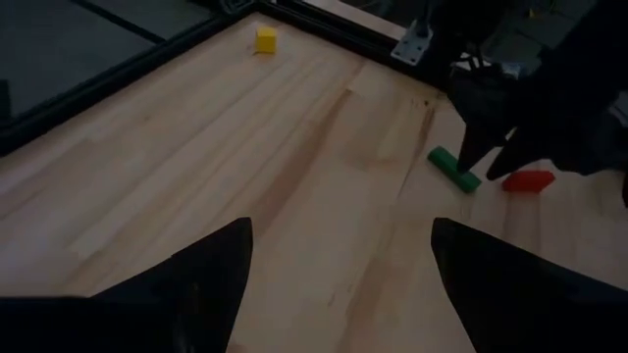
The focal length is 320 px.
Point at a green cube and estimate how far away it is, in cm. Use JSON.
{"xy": [442, 158], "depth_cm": 43.8}
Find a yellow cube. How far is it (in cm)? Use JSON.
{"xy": [267, 32], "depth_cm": 52.9}
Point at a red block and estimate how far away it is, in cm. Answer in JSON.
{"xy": [528, 180], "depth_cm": 42.9}
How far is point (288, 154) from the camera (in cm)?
40.7
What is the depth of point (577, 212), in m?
0.443
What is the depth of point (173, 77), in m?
0.457
